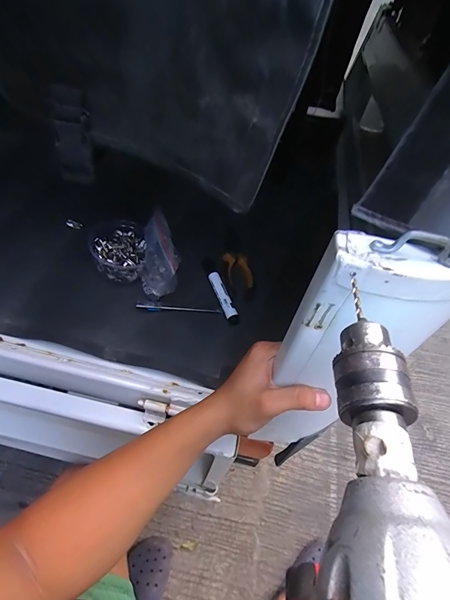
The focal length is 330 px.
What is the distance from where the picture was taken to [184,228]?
586 millimetres

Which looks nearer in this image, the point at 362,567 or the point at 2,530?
the point at 362,567

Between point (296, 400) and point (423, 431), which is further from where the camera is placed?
point (423, 431)

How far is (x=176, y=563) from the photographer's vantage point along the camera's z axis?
91.1 cm

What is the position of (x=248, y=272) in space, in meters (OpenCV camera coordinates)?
(0.038, -0.045, 0.543)

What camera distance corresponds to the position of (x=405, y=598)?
9.0cm

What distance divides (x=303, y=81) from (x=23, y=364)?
43.7cm

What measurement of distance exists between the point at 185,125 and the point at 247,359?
229 mm

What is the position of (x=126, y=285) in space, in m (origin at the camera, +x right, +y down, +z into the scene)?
(-0.146, -0.022, 0.491)

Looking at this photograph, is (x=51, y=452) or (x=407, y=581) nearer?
(x=407, y=581)

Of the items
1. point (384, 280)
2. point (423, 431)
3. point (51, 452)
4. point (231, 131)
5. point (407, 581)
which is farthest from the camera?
point (423, 431)

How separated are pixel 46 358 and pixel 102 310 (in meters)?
0.09

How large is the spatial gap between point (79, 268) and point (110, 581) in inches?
18.17

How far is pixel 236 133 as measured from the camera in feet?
0.81

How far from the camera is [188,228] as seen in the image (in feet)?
1.93

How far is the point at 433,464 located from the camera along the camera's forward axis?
42.62 inches

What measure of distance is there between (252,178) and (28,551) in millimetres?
367

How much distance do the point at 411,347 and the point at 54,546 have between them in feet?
1.22

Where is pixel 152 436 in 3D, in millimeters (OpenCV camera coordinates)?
(-78, 146, 355)

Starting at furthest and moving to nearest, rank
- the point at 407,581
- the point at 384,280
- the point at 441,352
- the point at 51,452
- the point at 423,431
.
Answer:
the point at 441,352 > the point at 423,431 > the point at 51,452 > the point at 384,280 > the point at 407,581

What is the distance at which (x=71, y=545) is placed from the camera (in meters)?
0.30

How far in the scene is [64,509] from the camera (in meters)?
0.31

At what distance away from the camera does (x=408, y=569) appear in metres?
0.09
